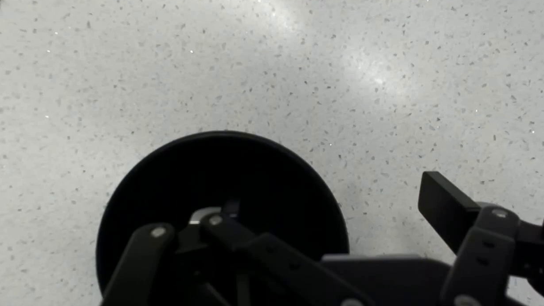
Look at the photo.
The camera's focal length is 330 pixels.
### Now find how far point (43, 220) is from point (366, 97). (in cm)
22.4 centimetres.

### Of point (314, 288) and point (512, 78), which lies nearer to the camera?
Point (314, 288).

### So how far is point (368, 148) from point (481, 286)? (in cm)
14.5 centimetres.

### How far away does point (481, 286) sit from the point where this was shot? (in cm)
7.4 centimetres.

### Distance, point (512, 78) to point (299, 37)? (in cm)
14.3 centimetres.

### Give the depth of point (368, 148) relative to the camera. (in cm)
21.4 centimetres.

### Need depth of point (43, 220) from the camera. (in cm)
21.0 centimetres.

